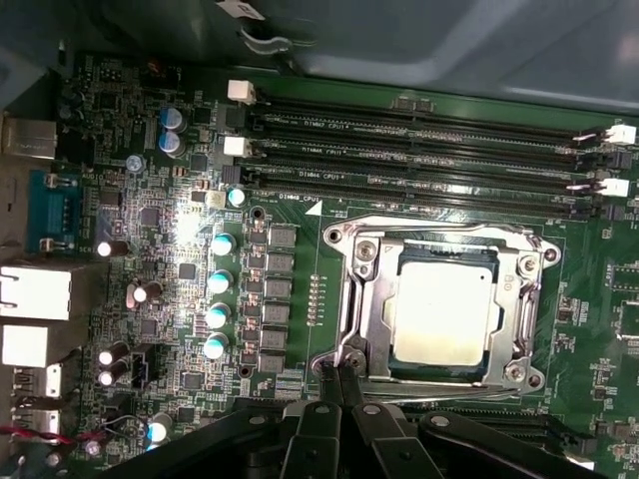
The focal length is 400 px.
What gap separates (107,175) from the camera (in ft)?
0.522

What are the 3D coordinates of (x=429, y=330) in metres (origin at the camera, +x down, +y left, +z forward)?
(0.035, -0.047, 0.164)

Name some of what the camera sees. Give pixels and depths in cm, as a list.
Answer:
- cpu [445, 311]: 16.4 cm

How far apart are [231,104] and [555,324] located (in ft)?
0.558

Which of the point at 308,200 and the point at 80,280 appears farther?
the point at 308,200

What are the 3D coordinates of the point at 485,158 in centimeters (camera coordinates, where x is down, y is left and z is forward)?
(-3.8, -7.1, 16.6)

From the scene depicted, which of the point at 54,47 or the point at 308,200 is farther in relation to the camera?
the point at 308,200

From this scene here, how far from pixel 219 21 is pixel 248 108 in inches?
1.28

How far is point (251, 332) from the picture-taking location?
6.54 inches

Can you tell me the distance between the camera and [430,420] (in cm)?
10.5

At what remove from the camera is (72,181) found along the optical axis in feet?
0.514

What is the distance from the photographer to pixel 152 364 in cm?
16.1

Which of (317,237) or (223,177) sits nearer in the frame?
(223,177)

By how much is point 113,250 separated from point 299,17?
107mm

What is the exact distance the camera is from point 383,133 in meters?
0.164

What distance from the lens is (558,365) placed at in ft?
0.580

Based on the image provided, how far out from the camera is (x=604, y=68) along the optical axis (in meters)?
0.134

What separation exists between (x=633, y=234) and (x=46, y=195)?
0.806 ft
